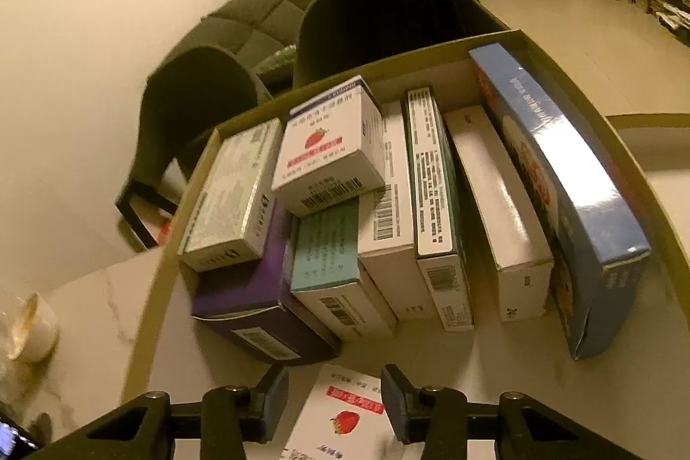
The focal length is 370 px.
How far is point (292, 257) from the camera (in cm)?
20.5
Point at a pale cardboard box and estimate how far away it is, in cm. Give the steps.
Location: (386, 237)
Opposite edges: (358, 219), (412, 209)
Apparent size = √((412 - 358)² + (219 - 209)²) = 55 px
Physical size ≈ 2.9 cm
Depth = focal length × physical size / apparent size = 370 × 2.9 / 55 = 19.5 cm
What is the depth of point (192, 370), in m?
0.206
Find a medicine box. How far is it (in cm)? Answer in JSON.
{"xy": [231, 215], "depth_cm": 20.5}
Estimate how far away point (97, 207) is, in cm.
85.2
